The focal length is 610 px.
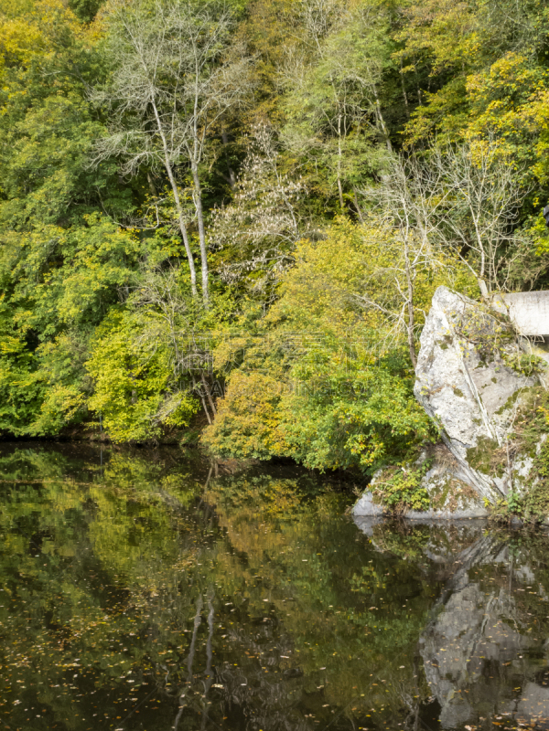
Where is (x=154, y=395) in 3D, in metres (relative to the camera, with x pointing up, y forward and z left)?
(-1.32, 26.95, 5.33)

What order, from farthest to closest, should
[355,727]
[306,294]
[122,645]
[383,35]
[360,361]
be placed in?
[383,35] > [306,294] > [360,361] > [122,645] > [355,727]

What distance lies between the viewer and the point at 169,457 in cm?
2545

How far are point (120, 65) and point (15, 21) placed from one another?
7.54 meters

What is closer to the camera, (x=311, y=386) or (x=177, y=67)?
(x=311, y=386)

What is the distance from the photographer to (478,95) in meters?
19.1

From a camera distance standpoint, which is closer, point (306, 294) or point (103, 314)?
point (306, 294)

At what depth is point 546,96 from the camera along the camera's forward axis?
15.6 metres

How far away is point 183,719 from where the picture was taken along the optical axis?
6.90 m

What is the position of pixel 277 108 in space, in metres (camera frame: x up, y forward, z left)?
(11.75, 27.77, -0.15)

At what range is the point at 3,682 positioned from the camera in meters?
7.74

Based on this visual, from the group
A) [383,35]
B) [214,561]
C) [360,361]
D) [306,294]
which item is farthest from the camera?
[383,35]

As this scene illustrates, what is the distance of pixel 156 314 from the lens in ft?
81.0

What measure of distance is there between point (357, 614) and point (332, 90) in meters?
21.1

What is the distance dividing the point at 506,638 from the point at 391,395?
24.0ft

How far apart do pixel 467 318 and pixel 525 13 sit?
10.5 m

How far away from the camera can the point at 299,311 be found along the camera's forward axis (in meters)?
19.6

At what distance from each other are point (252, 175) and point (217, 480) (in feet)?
42.8

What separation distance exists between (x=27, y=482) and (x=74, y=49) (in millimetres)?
20145

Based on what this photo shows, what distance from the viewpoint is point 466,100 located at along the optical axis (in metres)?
22.1

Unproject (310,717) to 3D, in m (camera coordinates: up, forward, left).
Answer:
(-3.97, 6.84, -0.41)

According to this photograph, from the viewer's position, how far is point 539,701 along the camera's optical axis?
6.80 metres

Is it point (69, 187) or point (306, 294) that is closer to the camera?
point (306, 294)
